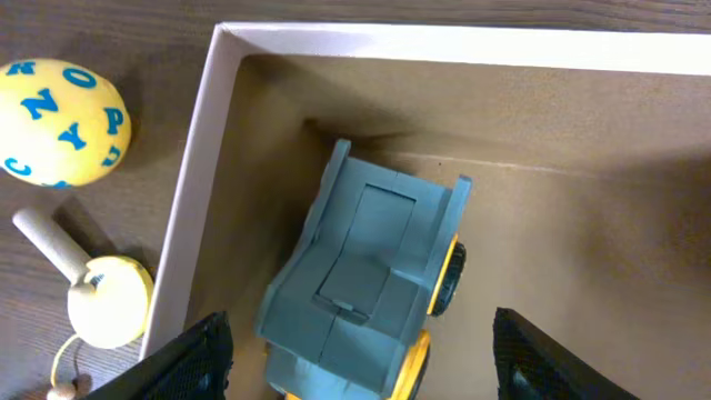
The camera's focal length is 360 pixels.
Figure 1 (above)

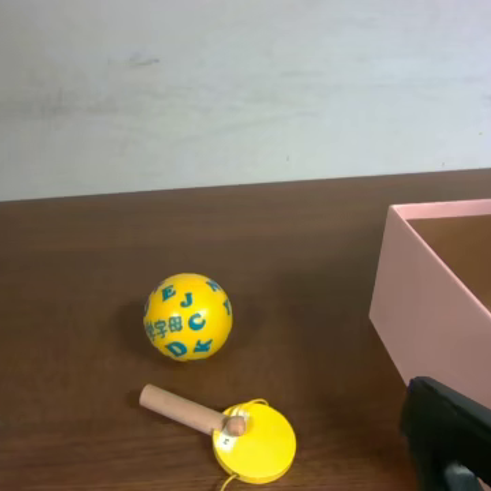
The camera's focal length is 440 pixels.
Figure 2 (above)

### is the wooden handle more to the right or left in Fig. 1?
left

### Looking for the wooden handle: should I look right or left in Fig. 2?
left

